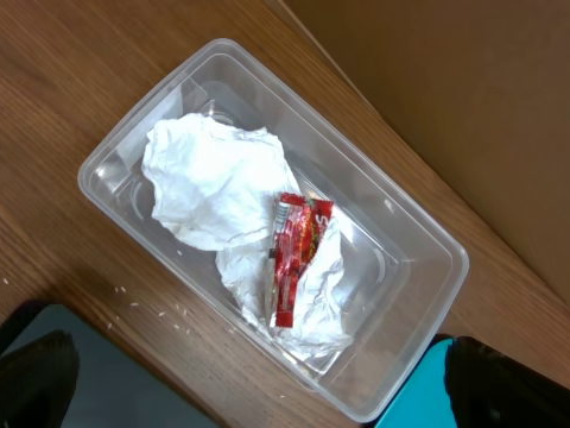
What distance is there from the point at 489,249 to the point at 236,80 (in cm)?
37.7

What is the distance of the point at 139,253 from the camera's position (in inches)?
15.19

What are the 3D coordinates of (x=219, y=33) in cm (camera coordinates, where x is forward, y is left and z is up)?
(45.0, 7.8, 21.2)

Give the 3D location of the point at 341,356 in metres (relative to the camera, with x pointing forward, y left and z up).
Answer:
(0.418, -0.060, -0.153)

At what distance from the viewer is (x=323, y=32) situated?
1.527ft

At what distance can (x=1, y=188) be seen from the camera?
36.0cm

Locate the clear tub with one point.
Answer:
(405, 226)

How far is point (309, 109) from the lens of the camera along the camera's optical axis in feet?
1.16

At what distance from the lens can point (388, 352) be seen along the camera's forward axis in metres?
0.39

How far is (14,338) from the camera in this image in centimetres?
34.0

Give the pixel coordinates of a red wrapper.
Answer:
[292,255]

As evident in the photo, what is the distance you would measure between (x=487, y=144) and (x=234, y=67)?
275 millimetres

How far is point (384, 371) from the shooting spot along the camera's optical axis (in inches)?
13.72

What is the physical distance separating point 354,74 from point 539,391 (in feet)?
1.50

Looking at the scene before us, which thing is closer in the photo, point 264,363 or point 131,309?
point 131,309

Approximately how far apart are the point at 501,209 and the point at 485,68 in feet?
0.61

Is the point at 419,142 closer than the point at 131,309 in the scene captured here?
No

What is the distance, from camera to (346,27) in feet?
1.44

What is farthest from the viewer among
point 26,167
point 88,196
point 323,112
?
point 323,112
